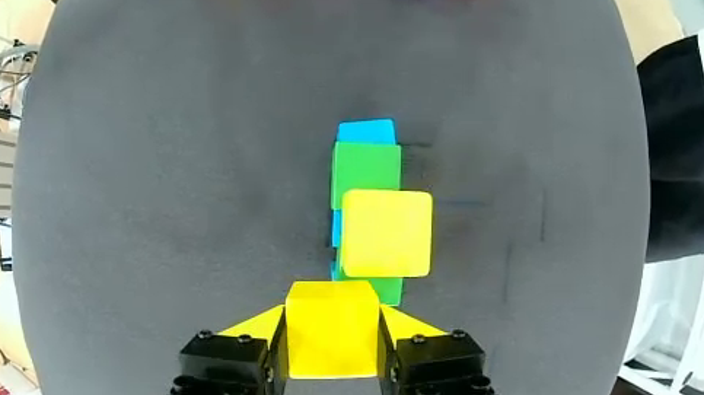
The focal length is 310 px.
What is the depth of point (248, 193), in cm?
18.8
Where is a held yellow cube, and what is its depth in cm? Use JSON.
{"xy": [331, 331], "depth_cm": 9.2}
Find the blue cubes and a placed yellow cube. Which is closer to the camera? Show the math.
Blue cubes: pixel (366, 130), depth ~ 16.2 cm
Placed yellow cube: pixel (385, 232), depth ~ 10.4 cm
Compare the depths: 10.4 < 16.2
Closer to the camera: placed yellow cube
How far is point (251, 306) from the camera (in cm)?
18.6
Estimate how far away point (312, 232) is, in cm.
18.9
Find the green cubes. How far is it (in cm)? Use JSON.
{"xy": [366, 174], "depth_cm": 13.1}
